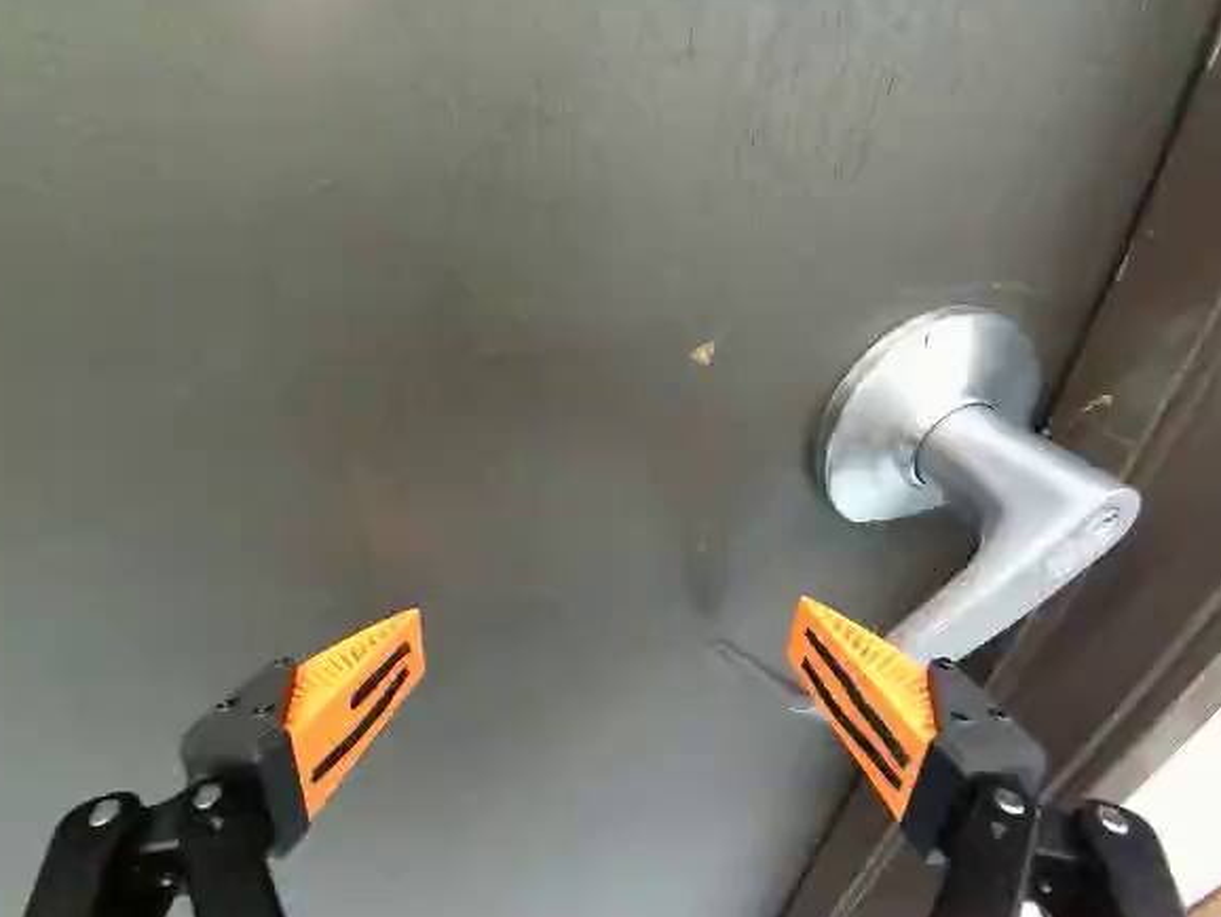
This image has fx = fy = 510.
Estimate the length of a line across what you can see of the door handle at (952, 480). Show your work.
Actual span ≈ 9.2 cm
Edge pixels: (864, 356), (1039, 602)
Span in the image = sqrt((1039 - 864)^2 + (602 - 356)^2) = 302 px
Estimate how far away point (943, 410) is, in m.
0.173
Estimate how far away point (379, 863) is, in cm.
27.8
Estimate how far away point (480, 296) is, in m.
0.140
